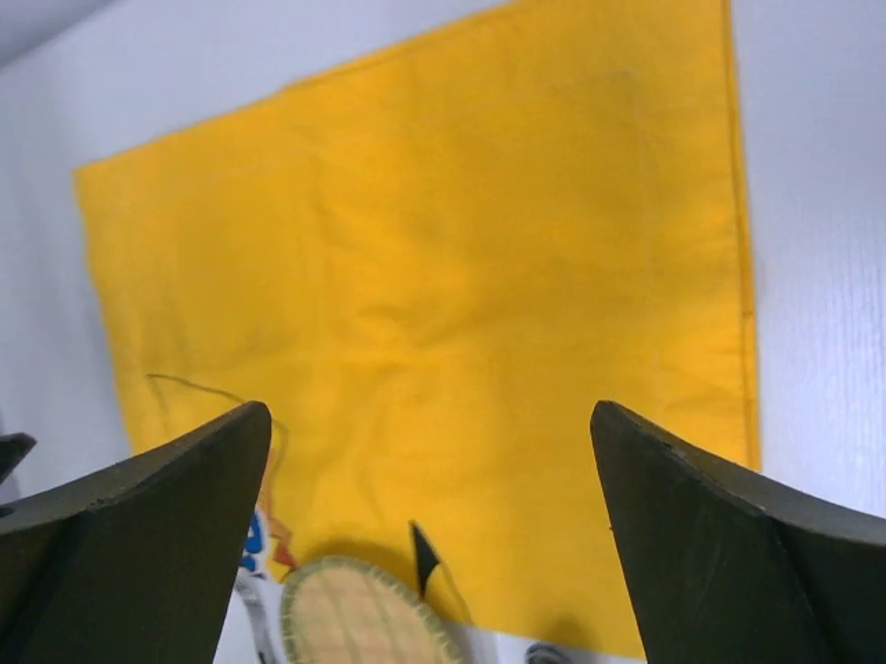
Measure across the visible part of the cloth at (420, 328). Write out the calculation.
Real size ≈ 38.7 cm
Edge pixels: (399, 44), (442, 614)
Apparent size = √((442 − 399)² + (614 − 44)²) = 572 px
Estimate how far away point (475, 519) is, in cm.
36.4
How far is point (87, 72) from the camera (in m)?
0.48
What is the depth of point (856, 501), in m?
0.26
